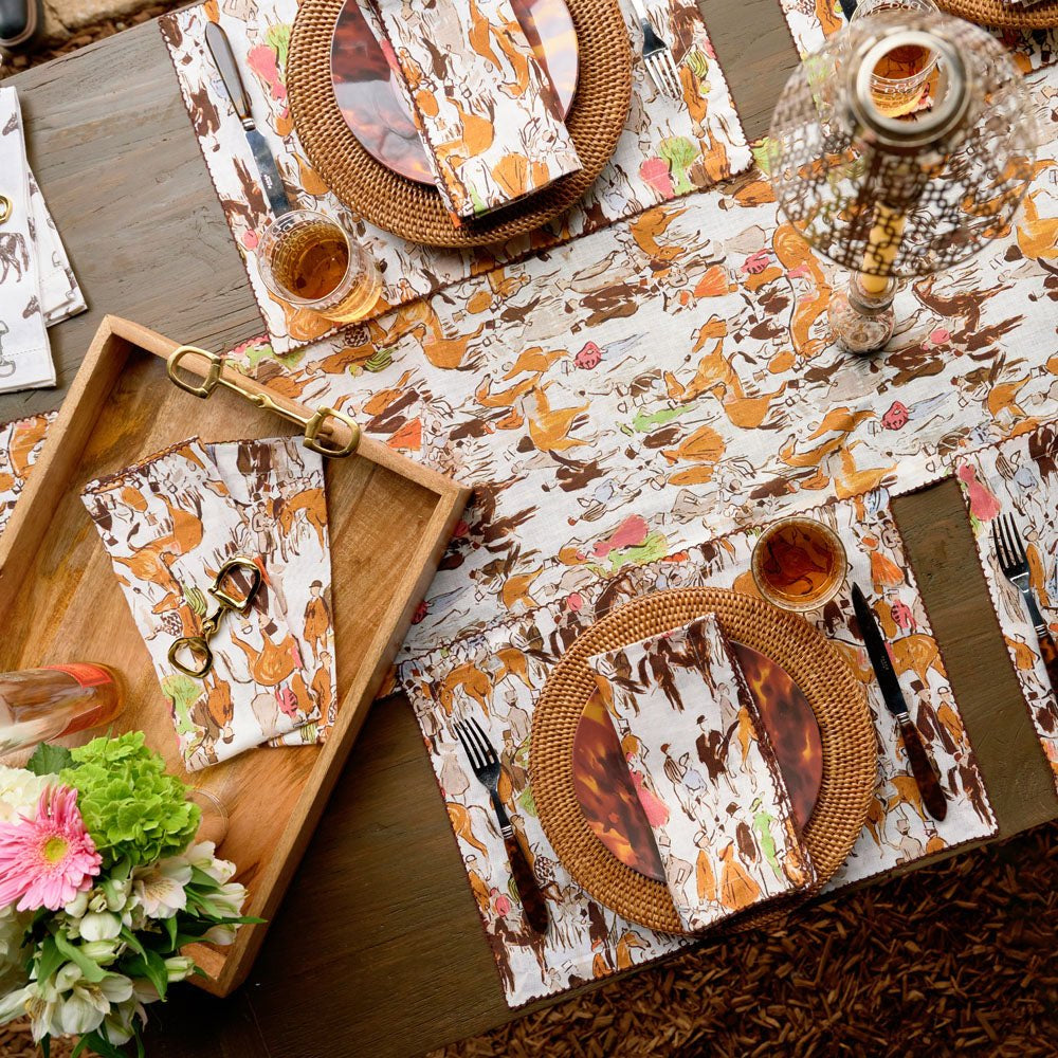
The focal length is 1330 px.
[request] Does a 0.7 feet opening suffice to grasp the round rattan placemat near 761,636 across its width?
Options: No | Yes
[reply] No
[request] Does a 0.8 feet opening suffice to grasp the stacked folded napkin near 187,559 across its width?
Options: No | Yes
[reply] Yes
[request] Does a 0.36 feet opening suffice to grasp the tortoiseshell plate near 620,786 across its width?
Options: No | Yes
[reply] No
[request] Can u tell how long the dinner fork near 514,852 is
Options: 0.3 feet | 0.7 feet
[reply] 0.7 feet
[request] Determine the length of the stacked folded napkin near 187,559.
Options: 1.0 feet | 1.5 feet
[reply] 1.0 feet
